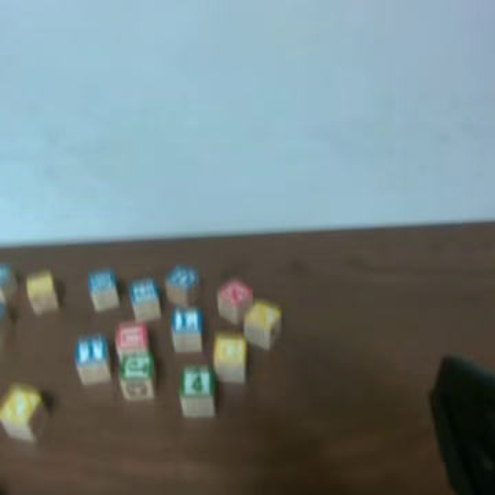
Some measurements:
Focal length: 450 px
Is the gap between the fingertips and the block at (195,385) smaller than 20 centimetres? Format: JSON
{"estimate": false}

